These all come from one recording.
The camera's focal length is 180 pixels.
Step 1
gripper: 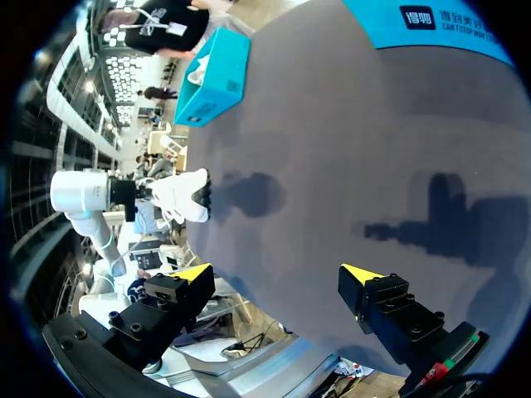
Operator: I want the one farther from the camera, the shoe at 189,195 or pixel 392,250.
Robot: Out of the shoe at 189,195 and pixel 392,250, the one further from the camera is the shoe at 189,195.
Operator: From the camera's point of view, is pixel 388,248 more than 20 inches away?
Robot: No
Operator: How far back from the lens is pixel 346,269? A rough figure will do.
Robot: Looking through the camera, pixel 346,269 is about 4 inches away.
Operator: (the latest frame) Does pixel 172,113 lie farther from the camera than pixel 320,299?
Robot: Yes
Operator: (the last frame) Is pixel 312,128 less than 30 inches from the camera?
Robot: Yes
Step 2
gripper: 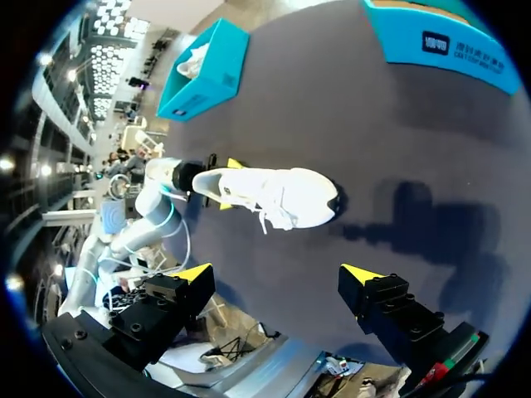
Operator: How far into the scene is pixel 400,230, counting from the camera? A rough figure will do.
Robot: Pixel 400,230 has a depth from the camera of 9 inches.
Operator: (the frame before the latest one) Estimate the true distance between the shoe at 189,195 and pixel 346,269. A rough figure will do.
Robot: From the shoe at 189,195 to pixel 346,269 it is 10 inches.
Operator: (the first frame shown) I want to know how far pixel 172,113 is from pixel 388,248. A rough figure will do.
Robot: Going straight from pixel 172,113 to pixel 388,248 covers 269 inches.
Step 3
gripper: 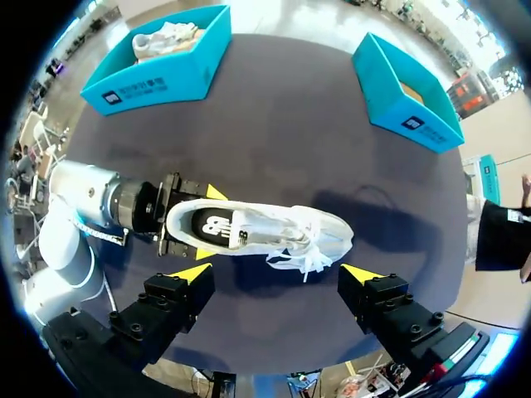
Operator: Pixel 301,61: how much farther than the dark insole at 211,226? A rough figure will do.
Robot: Behind the dark insole at 211,226, at a greater camera distance, sits pixel 301,61, by 4 inches.
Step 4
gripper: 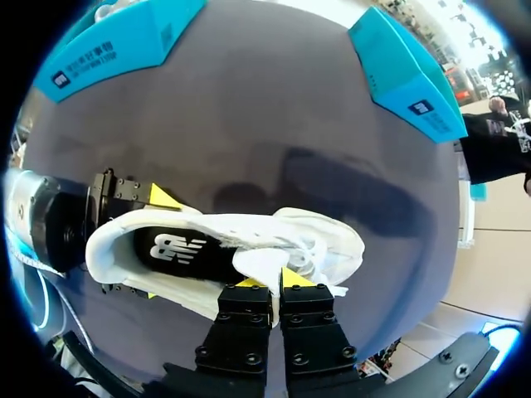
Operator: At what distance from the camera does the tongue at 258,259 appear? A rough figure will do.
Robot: From the lens, the tongue at 258,259 is about 4 inches away.
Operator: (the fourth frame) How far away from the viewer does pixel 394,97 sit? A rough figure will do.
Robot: Pixel 394,97 lies at roughly 10 inches from the camera.
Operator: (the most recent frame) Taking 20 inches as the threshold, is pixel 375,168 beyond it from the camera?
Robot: No
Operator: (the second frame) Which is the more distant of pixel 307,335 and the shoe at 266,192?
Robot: Between the shoe at 266,192 and pixel 307,335, the one that lies farther from the camera is pixel 307,335.
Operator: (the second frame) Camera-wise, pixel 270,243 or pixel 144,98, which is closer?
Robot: Of pixel 270,243 and pixel 144,98, the camera is closer to pixel 270,243.
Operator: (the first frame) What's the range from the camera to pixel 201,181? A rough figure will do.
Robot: Judging by eye, pixel 201,181 is 10 inches from the camera.
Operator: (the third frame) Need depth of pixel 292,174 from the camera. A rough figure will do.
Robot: Seen from the camera, pixel 292,174 lies at a depth of 13 inches.
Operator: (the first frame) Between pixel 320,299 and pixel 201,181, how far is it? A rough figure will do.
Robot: Going straight from pixel 201,181 to pixel 320,299 covers 13 inches.
